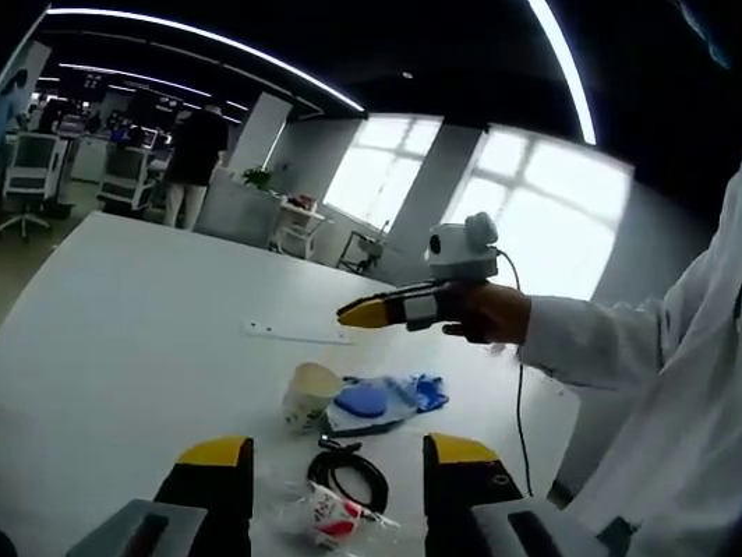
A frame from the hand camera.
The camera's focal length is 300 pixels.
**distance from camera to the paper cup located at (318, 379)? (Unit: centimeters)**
~38.5 centimeters

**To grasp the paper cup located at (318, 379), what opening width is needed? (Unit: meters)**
~0.054 meters

